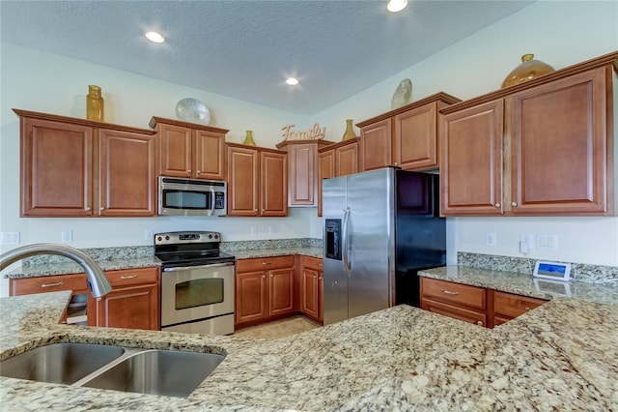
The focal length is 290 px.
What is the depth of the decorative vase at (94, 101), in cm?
289.8
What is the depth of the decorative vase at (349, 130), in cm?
370.5
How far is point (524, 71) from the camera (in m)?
2.07
